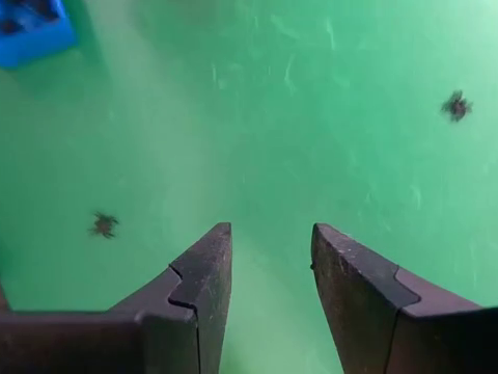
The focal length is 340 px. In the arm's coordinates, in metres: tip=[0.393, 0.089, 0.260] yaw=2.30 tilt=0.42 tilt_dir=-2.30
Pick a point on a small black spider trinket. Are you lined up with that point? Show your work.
Small black spider trinket: pixel (106, 222)
Going straight down, the gripper lands at: (271, 219)
Error right in the picture ~ -0.180 m
Error up in the picture ~ -0.005 m
Picture right, in the arm's axes = (cos(yaw), sin(yaw)) = (cos(2.30), sin(2.30)) = (-0.666, 0.746)
Picture up, in the arm's axes = (-sin(yaw), cos(yaw)) = (-0.746, -0.666)
Move = error right * picture right + error up * picture up = -0.180 * (-0.666, 0.746) + (-0.005) * (-0.746, -0.666) = (0.124, -0.131) m
Goal = tip + move = (0.393, 0.089) + (0.124, -0.131) = (0.517, -0.042) m
Distance to move = sqrt(0.124**2 + (-0.131)**2) = 0.180 m
Lined up (within 0.02 m)? 0.180 >= 0.02, so no
